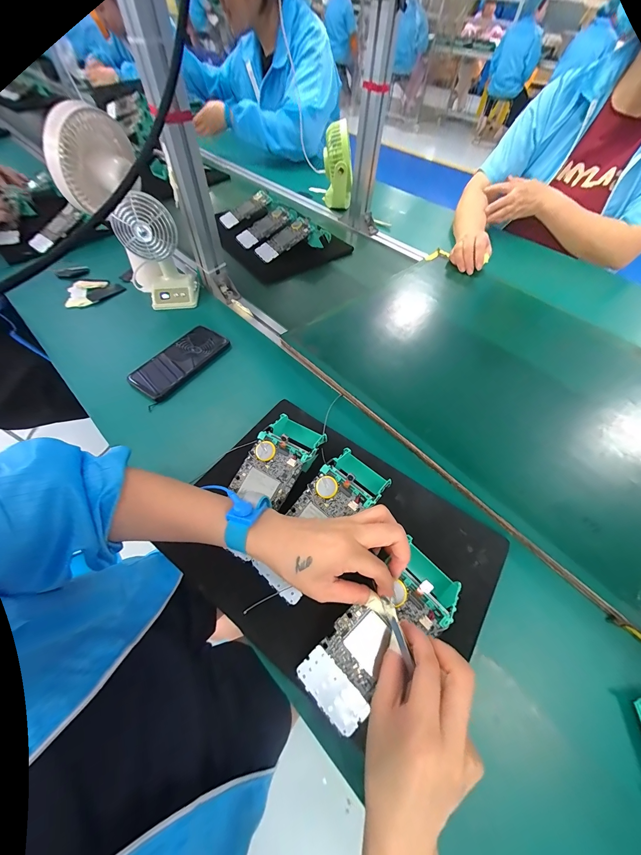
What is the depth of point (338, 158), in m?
0.750
